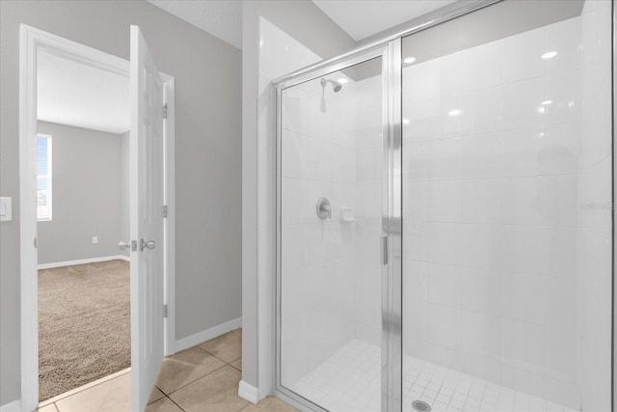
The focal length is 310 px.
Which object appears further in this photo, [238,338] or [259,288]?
[238,338]

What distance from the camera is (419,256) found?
1.65 m

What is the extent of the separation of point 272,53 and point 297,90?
28 cm

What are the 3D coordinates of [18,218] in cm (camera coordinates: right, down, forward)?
(-148, 6, 160)

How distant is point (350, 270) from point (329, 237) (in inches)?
8.6

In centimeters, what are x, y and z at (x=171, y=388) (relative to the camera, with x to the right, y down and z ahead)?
(-81, 108, 184)

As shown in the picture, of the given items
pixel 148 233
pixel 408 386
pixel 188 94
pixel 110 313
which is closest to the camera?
pixel 408 386

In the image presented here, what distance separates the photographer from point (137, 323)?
1517 mm

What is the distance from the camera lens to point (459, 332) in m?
1.79

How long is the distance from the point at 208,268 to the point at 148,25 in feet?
5.95

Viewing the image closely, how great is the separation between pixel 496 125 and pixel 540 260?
76 centimetres

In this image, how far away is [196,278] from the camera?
8.07ft

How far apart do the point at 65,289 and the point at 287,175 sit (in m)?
3.80

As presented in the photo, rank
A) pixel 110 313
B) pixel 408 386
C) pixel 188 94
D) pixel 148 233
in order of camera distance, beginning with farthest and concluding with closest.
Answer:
pixel 110 313 → pixel 188 94 → pixel 148 233 → pixel 408 386

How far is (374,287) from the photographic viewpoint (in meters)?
1.53

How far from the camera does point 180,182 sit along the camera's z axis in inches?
92.3

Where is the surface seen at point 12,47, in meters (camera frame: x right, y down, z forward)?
(-1.49, -0.79, 1.57)

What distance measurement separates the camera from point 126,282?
4352 mm

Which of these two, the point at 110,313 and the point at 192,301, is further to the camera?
the point at 110,313

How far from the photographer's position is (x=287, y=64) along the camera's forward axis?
192 centimetres

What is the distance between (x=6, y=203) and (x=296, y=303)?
1570 mm

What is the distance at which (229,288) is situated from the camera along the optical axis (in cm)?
273

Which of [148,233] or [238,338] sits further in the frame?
[238,338]
